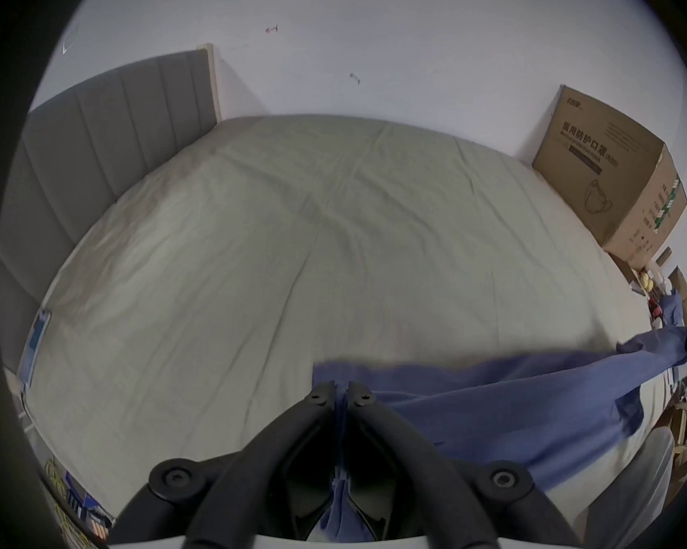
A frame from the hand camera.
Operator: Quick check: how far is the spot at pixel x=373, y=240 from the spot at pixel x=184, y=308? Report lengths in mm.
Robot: 256 mm.
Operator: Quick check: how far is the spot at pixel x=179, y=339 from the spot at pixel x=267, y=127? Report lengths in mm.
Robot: 739 mm.
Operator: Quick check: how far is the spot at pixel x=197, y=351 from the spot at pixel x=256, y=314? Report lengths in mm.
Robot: 75 mm.
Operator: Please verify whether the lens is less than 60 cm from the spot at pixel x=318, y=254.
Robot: Yes.
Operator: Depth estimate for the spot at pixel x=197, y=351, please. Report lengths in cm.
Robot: 19.5 cm.
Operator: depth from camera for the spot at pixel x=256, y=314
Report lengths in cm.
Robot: 22.9 cm.
